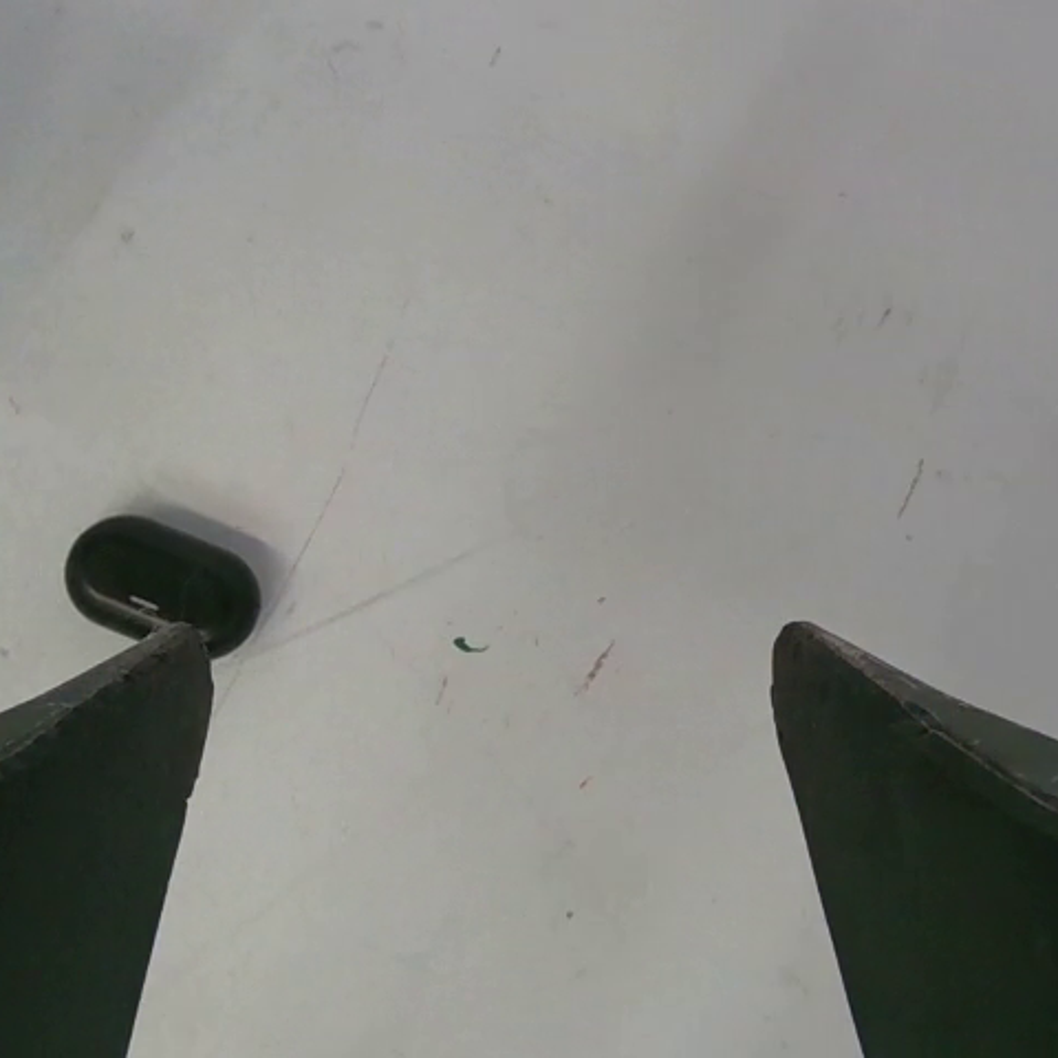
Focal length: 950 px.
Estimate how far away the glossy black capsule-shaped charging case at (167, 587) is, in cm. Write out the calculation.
Real span ~ 6.6 cm
Edge pixels: (69, 554), (257, 617)
Apparent span = sqrt((257 - 69)**2 + (617 - 554)**2) = 198 px
Depth = focal length * real span / apparent span = 950 * 6.6 / 198 = 31.7 cm
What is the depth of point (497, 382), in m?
0.36
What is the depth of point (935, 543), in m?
0.36
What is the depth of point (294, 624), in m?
0.34
